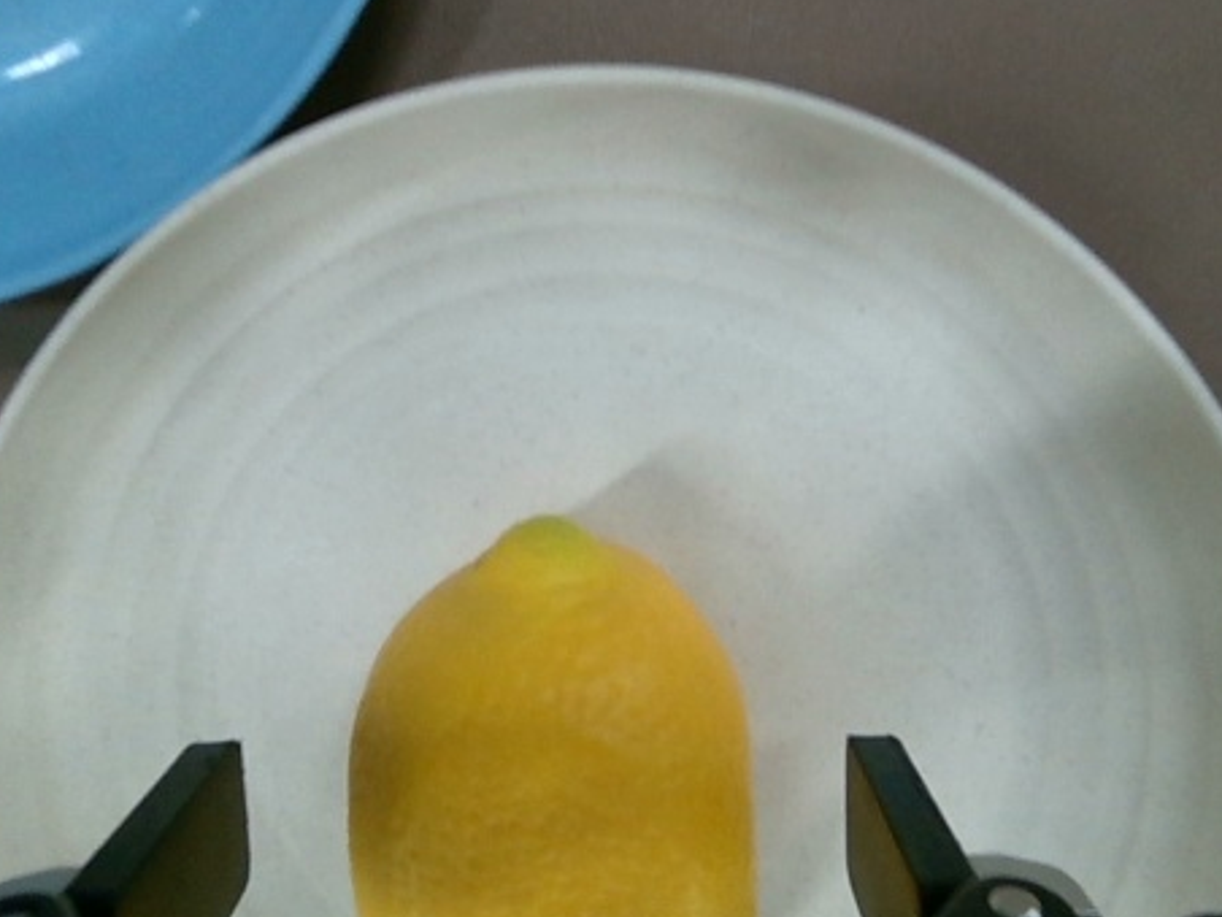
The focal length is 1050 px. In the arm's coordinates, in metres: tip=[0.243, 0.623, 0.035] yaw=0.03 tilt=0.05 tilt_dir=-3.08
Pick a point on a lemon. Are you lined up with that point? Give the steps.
Lemon: pixel (550, 753)
Where the gripper would land: (546, 758)
Error right in the image ≈ 0.002 m
Error up in the image ≈ 0.011 m
Image right, in the arm's axes = (cos(yaw), sin(yaw)) = (cos(0.03), sin(0.03)) = (1.000, 0.030)
Image up, in the arm's axes = (-sin(yaw), cos(yaw)) = (-0.030, 1.000)
Move = error right × image right + error up × image up = 0.002 × (1.000, 0.030) + 0.011 × (-0.030, 1.000) = (0.002, 0.011) m
New position = tip + move = (0.243, 0.623) + (0.002, 0.011) = (0.245, 0.634) m
Length of the move = √(0.002² + 0.011²) = 0.011 m
Lined up (within 0.02 m)? 0.011 < 0.02, so yes
